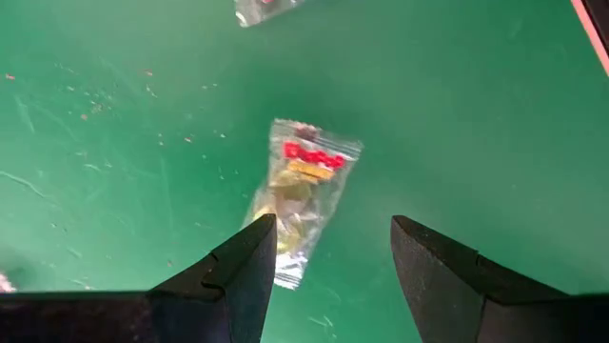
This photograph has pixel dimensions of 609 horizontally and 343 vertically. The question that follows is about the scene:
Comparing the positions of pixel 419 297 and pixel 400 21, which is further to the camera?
pixel 400 21

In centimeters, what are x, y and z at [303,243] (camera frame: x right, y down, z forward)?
(-0.2, 3.3, 14.8)

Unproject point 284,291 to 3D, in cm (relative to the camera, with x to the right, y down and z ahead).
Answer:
(-1.1, 5.8, 15.4)

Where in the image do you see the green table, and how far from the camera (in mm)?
(476, 114), 143 mm

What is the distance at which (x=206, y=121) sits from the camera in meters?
0.128

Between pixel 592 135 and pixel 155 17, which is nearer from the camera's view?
pixel 155 17

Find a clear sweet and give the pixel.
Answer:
[303,194]

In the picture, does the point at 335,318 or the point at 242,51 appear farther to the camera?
the point at 335,318

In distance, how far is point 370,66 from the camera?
0.431 feet

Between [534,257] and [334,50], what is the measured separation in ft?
0.516

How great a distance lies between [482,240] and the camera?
162 millimetres

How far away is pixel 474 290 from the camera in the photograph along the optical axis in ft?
0.202

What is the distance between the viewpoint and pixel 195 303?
0.147ft

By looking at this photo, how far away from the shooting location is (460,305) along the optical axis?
0.067 m

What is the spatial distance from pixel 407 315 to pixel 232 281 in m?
0.140

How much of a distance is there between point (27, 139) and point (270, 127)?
0.317 feet

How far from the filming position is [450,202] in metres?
0.153

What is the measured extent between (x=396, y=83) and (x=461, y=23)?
3.8 cm

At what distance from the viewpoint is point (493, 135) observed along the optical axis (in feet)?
0.483
